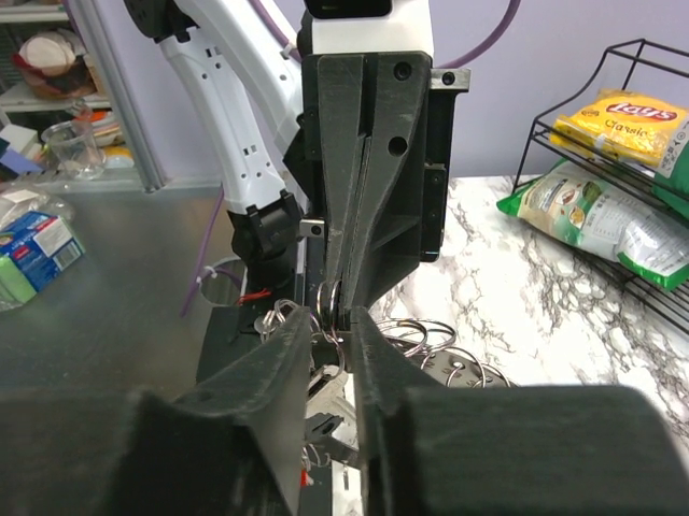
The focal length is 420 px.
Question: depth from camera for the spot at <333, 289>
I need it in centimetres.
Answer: Around 15.5 centimetres.

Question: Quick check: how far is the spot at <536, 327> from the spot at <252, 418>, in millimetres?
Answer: That's roughly 556 millimetres.

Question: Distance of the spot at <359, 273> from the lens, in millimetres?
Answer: I'd estimate 162 millimetres.

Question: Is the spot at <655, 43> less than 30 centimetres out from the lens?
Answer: No

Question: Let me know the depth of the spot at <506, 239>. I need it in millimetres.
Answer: It's roughly 674 millimetres from the lens.

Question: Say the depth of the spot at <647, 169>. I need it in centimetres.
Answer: About 51.5 centimetres from the camera.

